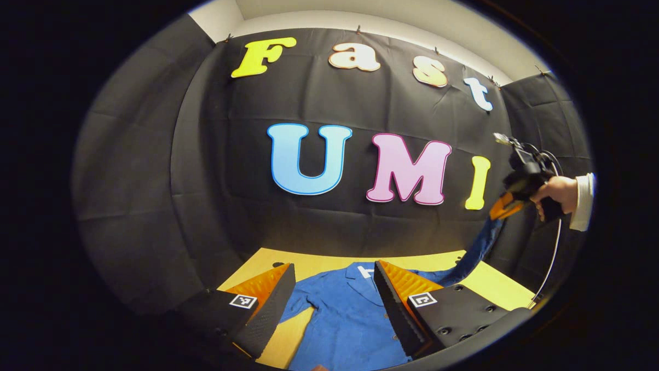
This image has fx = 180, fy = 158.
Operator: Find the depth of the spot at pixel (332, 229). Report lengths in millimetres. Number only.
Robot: 711
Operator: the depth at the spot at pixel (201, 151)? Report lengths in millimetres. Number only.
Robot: 591
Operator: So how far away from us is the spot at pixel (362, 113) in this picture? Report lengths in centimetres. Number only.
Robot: 60.4
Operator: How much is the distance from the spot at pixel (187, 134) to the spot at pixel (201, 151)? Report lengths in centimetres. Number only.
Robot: 11.1
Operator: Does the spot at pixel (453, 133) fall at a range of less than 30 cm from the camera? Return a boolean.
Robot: False
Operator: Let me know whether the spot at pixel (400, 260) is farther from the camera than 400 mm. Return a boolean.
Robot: True
